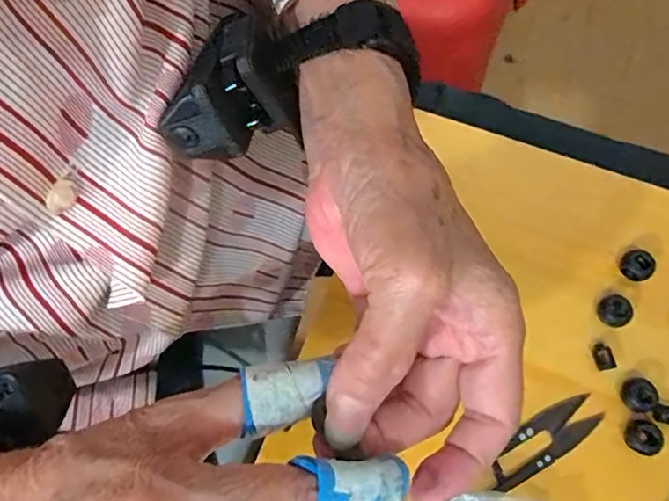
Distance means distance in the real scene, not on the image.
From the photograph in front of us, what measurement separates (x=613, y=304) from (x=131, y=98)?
26.2 cm

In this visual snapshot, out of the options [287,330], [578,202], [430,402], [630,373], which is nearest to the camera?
[430,402]

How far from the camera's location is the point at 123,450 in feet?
0.562

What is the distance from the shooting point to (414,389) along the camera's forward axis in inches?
8.14

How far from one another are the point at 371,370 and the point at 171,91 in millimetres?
133

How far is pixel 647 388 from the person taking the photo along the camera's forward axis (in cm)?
28.9

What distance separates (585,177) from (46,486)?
31.7 cm

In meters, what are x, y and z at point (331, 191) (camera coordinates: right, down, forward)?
(-0.001, -0.021, 0.195)

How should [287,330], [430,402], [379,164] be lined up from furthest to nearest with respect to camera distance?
[287,330], [430,402], [379,164]

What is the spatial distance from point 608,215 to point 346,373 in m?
0.227

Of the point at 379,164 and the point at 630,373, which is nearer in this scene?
the point at 379,164

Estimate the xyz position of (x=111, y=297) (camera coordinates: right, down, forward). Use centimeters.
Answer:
(-9.8, 2.1, 24.2)

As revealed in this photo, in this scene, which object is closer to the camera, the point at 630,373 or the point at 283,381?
the point at 283,381

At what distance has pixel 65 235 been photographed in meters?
0.219

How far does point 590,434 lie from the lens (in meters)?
0.294

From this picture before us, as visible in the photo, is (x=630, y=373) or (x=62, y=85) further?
(x=630, y=373)

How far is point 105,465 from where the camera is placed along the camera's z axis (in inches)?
6.57

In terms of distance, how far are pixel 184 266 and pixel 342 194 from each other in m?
0.117

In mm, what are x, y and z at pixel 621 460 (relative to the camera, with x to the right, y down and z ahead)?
(151, 110, 290)

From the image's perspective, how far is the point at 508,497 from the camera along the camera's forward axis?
10.76 inches

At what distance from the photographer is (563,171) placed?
343 millimetres

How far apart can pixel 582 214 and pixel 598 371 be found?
0.094 meters

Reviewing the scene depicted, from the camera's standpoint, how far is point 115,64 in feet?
0.669
